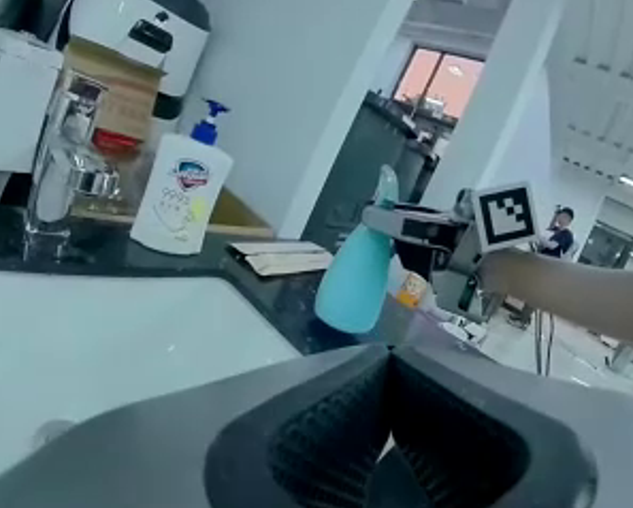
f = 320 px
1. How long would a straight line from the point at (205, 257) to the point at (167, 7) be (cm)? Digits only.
105.8
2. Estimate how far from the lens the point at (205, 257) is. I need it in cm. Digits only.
45.0
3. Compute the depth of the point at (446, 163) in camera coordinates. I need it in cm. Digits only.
145.6
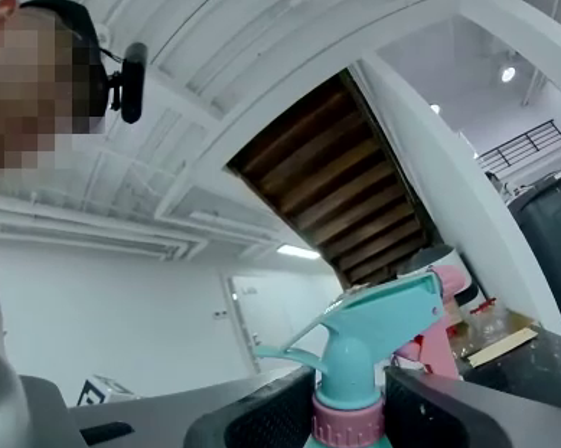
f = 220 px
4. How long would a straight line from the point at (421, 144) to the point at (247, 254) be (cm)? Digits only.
280.9
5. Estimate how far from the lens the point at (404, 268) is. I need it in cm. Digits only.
147.6
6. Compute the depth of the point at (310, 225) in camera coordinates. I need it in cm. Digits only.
240.8
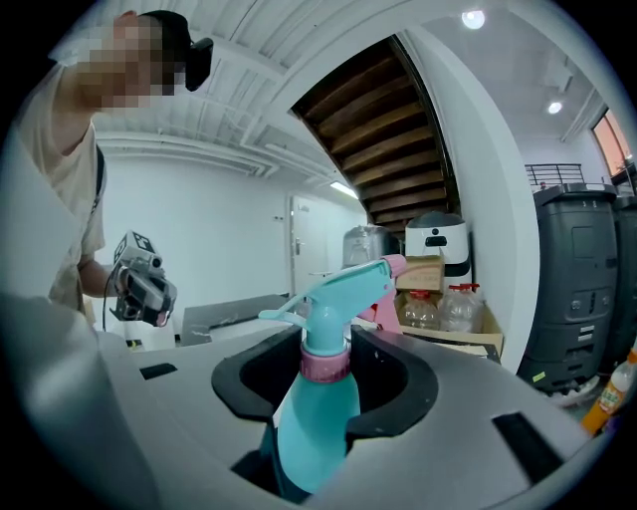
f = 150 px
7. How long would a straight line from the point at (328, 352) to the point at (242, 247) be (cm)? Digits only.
252.1
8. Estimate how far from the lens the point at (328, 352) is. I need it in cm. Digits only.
8.2
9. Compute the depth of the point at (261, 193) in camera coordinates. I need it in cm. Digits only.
243.4
